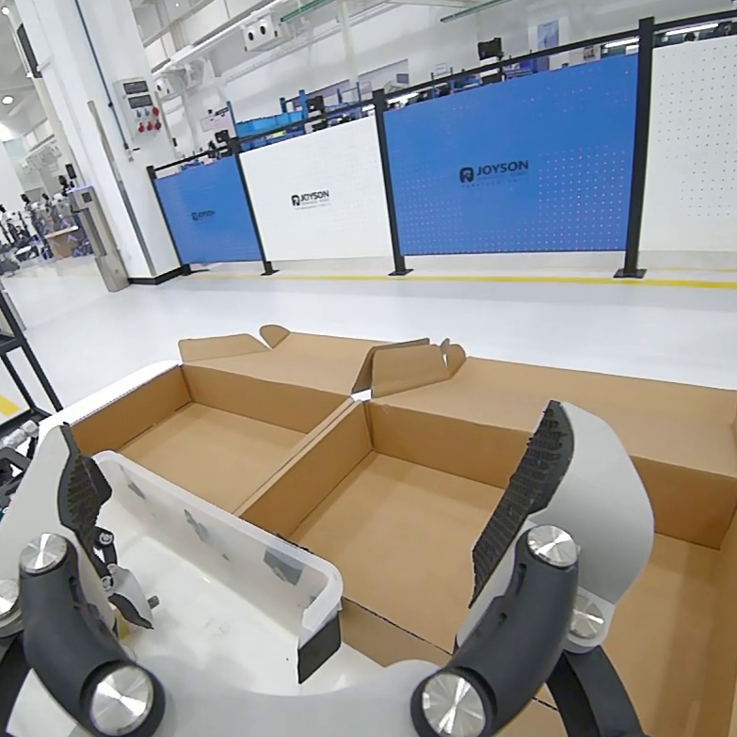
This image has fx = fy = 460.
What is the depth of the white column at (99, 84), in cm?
381.8
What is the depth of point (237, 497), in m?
0.50
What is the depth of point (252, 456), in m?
0.56
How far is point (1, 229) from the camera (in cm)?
486.4
